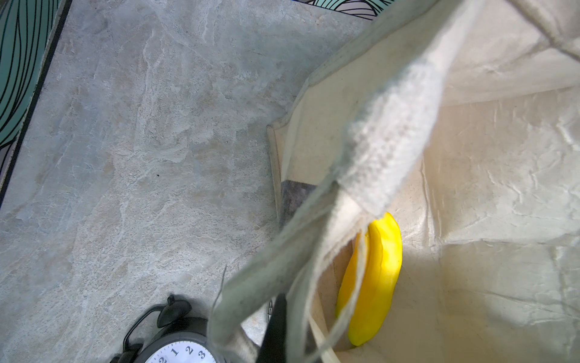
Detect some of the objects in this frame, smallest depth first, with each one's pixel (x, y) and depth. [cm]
black alarm clock: [182, 339], 21.8 cm
yellow banana: [382, 238], 25.8 cm

